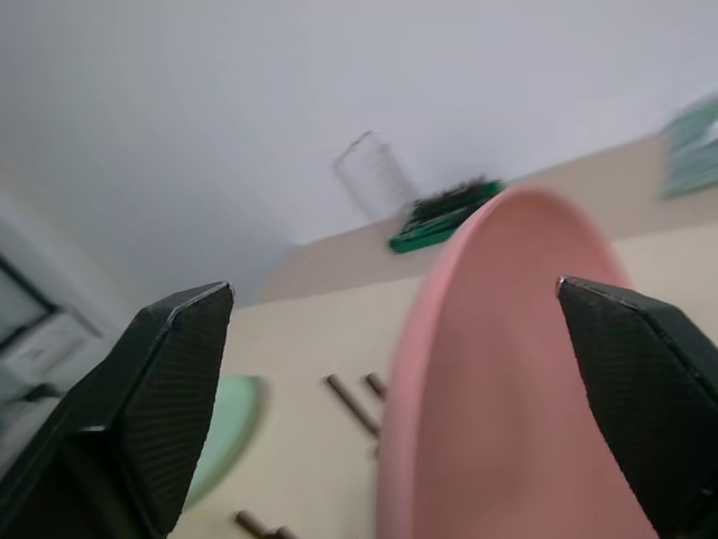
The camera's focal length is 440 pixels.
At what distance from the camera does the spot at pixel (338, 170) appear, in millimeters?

802 millimeters.

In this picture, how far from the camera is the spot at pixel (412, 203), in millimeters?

759 millimeters.

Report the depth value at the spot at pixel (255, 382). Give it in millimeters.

612 millimeters.

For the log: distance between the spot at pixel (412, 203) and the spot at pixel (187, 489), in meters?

0.713 meters.

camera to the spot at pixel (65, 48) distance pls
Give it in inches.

34.6 inches.

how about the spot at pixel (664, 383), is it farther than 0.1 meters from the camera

No.

